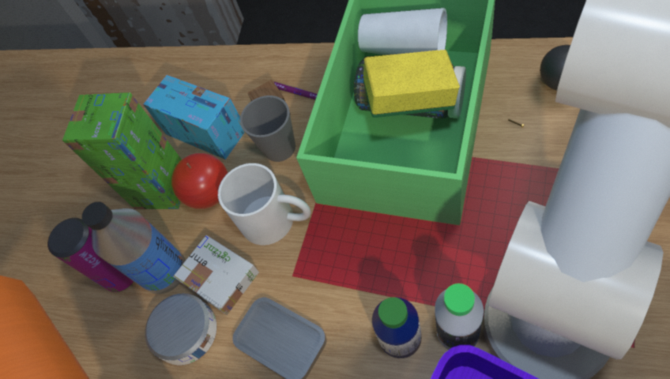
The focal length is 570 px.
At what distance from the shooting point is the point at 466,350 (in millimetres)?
597

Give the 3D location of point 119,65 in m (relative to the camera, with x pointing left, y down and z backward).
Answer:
(0.382, -0.221, -1.008)

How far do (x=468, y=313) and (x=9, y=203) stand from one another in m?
0.734

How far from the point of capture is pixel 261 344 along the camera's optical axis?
28.04 inches

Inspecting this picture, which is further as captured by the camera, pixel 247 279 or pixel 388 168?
pixel 247 279

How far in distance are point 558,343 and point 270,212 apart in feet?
1.193

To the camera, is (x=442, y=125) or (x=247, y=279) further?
(x=442, y=125)

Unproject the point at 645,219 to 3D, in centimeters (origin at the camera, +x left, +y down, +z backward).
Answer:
(-23.4, 2.2, -42.8)

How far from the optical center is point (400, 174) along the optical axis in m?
0.667

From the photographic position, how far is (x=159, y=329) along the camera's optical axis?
712 millimetres

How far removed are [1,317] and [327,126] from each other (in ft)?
1.755

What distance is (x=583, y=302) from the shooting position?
46.5 cm

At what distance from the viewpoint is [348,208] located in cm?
78.7

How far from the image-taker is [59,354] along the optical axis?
292 mm

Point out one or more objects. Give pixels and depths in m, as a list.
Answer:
- cup [267, 121]: 0.842 m
- bottle [458, 317]: 0.580 m
- box [216, 274]: 0.742 m
- can [180, 329]: 0.707 m

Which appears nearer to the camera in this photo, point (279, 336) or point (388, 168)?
point (388, 168)

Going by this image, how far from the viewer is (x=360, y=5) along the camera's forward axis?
2.788ft

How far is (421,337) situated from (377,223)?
0.165 m
